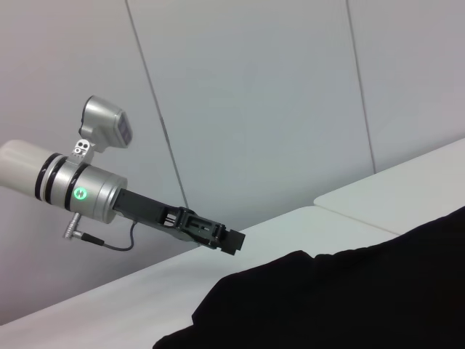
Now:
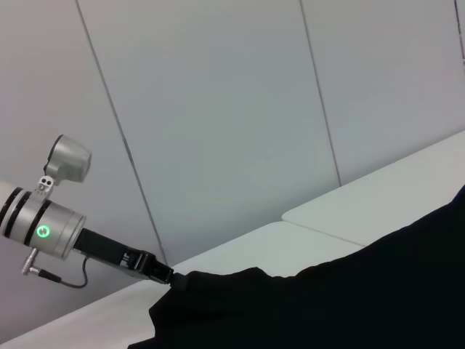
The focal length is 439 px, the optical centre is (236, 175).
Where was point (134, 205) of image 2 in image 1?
[168, 183]
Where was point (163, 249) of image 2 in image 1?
hidden
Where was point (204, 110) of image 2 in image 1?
[240, 91]
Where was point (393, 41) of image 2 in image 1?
[439, 25]
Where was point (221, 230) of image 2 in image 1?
[252, 211]
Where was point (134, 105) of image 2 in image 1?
[172, 84]
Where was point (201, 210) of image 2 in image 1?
[233, 191]
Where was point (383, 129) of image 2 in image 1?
[424, 116]
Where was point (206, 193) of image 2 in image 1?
[239, 174]
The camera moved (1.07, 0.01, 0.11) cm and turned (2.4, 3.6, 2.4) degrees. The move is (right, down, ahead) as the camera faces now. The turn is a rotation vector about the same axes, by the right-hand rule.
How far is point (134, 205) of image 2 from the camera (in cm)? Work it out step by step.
Match in image 1: (168, 183)
Lens distortion: small
Without the rotation = (168, 183) rotated by (-2.4, -3.6, -2.4) degrees = (140, 205)
Disparity in x = 140 - 134 = 6 px, too small to triangulate
Depth by eye ≈ 79.0 cm
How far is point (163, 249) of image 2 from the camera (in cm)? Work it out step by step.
Match in image 1: hidden, so can't triangulate
Depth by eye ≈ 82.3 cm
